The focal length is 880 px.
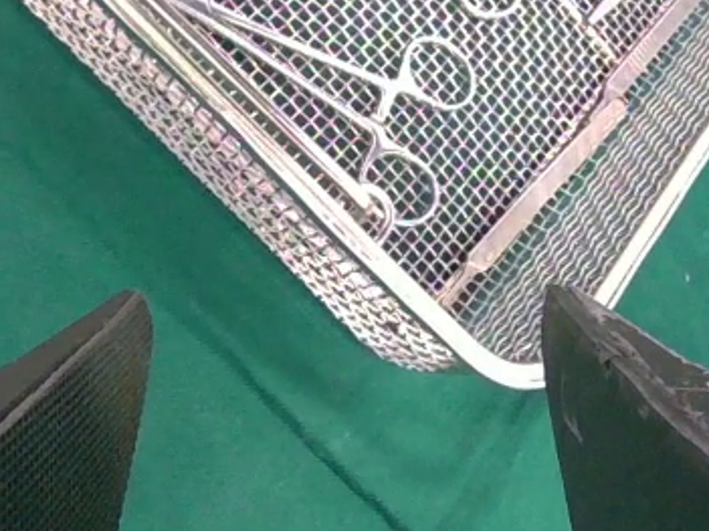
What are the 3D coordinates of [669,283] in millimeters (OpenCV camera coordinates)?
(129, 7, 359)

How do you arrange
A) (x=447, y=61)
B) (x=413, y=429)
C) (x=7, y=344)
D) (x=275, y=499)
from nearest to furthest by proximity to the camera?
1. (x=7, y=344)
2. (x=275, y=499)
3. (x=413, y=429)
4. (x=447, y=61)

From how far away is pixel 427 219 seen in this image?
310mm

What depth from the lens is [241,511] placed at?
0.897 feet

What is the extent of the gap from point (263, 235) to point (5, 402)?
0.606 feet

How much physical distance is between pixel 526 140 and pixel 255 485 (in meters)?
0.16

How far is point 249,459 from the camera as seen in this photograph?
27.7cm

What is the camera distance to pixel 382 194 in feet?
0.99

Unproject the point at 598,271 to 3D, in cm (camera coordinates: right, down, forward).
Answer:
(7.6, 0.2, 27.3)

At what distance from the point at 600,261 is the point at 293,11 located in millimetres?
135

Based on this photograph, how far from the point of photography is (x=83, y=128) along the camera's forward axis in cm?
27.0

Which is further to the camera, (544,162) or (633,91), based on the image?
(633,91)

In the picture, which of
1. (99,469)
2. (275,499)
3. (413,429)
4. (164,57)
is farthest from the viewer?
(413,429)

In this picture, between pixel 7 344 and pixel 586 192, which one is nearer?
pixel 7 344

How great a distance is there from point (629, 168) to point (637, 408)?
229mm

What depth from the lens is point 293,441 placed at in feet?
0.93

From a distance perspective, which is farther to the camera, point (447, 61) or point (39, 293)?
point (447, 61)

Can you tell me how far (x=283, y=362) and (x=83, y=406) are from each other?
0.575ft

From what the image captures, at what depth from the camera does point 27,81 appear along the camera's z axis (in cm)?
26.5

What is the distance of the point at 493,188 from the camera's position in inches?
12.76

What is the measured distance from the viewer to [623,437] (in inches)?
4.25

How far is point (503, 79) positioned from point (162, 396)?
0.17m

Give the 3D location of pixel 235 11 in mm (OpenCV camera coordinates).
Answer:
(-40, -86, 288)
